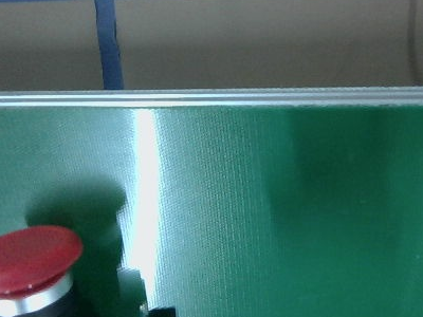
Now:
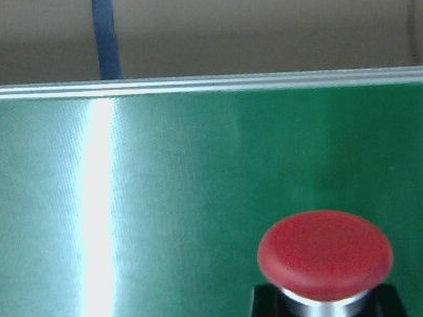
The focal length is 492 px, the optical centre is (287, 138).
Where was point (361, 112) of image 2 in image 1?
[342, 133]
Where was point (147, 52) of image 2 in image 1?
[147, 63]
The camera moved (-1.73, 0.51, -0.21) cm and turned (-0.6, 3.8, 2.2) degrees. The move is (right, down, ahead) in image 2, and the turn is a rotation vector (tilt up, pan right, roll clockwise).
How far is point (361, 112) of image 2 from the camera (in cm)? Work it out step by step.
Same point in image 1: (342, 133)
Lens distortion: small
Without the rotation = (342, 133) rotated by (0.6, -3.8, -2.2) degrees = (309, 126)
Shift in x = 309 - 361 = -52 px
Pixels from centre = 309 - 287 = 22 px
Depth = (focal length * move right - pixels from centre * move ahead) / shift = (492 * (-1.73) - 22 * (-0.21)) / (-52) = (-851.16 - (-4.62)) / (-52) = -846.54 / (-52) = 16.3 cm
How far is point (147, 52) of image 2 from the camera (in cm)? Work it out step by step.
Same point in image 1: (147, 63)
Lens distortion: small
Without the rotation = (147, 63) rotated by (0.6, -3.8, -2.2) degrees = (108, 62)
Shift in x = 108 - 147 = -39 px
Pixels from centre = 108 - 287 = -179 px
Depth = (focal length * move right - pixels from centre * move ahead) / shift = (492 * (-1.73) - (-179) * (-0.21)) / (-39) = (-851.16 - 37.59) / (-39) = -888.75 / (-39) = 22.8 cm
